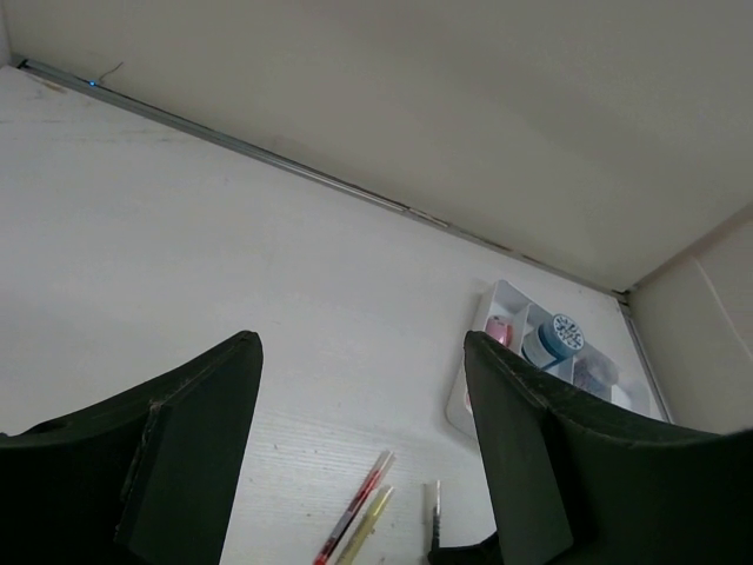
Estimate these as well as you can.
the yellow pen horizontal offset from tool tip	4 mm to the right
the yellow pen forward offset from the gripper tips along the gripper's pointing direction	44 mm
